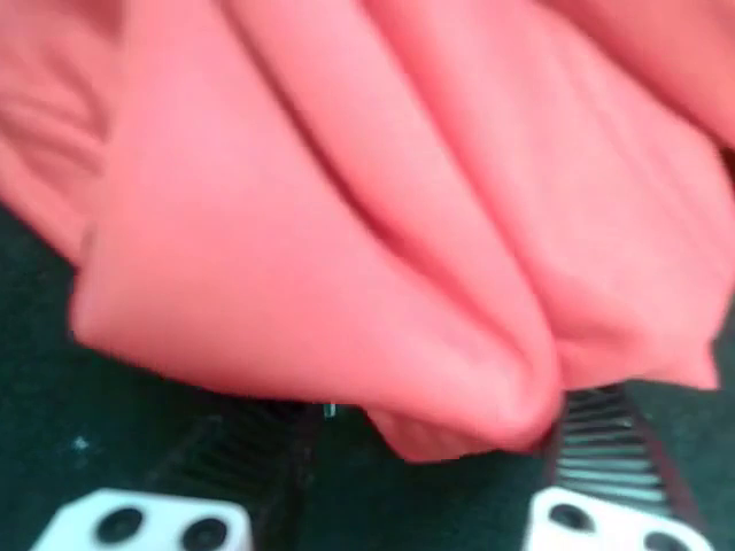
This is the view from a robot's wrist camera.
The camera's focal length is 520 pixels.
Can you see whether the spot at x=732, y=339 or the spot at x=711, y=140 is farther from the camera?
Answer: The spot at x=732, y=339
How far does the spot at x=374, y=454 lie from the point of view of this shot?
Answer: Roughly 5.3 in
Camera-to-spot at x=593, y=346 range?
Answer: Roughly 4.0 in
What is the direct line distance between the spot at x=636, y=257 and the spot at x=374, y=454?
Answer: Roughly 3.1 in
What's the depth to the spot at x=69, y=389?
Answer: Roughly 5.2 in
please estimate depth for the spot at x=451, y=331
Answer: Roughly 3.7 in
